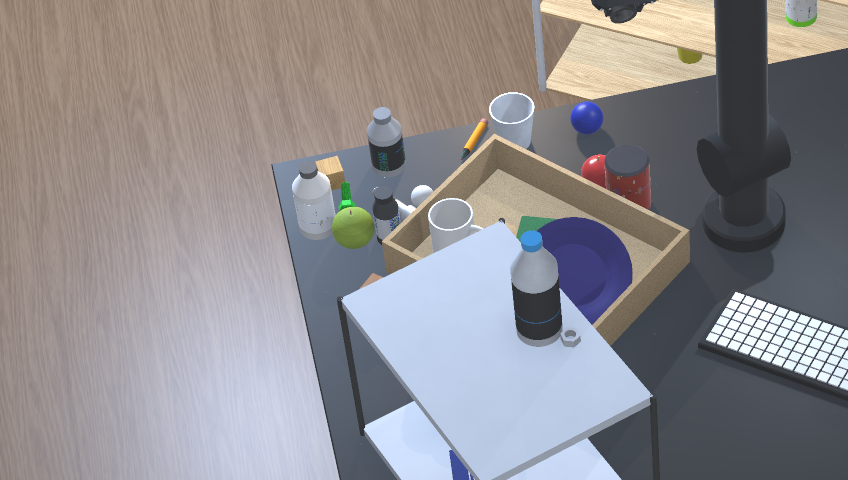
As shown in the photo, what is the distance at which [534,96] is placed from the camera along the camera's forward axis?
566.4cm

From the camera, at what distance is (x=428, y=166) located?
4.504m

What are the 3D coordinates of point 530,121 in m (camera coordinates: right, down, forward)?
(0.181, -0.201, 4.461)

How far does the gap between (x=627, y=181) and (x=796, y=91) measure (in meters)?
0.426

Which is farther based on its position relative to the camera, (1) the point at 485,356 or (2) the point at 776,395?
(2) the point at 776,395

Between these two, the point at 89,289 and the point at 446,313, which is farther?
the point at 89,289

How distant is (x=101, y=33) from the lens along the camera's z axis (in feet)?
19.464

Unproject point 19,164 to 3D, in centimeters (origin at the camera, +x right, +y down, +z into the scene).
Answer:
(-87.2, -16.3, 566.7)

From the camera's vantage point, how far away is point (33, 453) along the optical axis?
201.21 inches

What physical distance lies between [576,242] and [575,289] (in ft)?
0.260

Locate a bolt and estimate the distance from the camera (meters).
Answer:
[346,197], 4.444 meters

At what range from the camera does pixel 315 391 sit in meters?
5.153

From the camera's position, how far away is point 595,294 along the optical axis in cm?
425.2

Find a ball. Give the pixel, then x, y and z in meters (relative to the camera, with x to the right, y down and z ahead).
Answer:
[587, 118], at (0.279, -0.207, 4.480)

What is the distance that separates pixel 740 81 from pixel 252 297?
1.570 meters

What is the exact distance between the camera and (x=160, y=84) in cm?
579.9

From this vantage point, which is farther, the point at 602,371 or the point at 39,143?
the point at 39,143

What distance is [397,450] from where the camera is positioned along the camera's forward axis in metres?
4.064

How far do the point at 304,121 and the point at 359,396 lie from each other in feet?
5.621
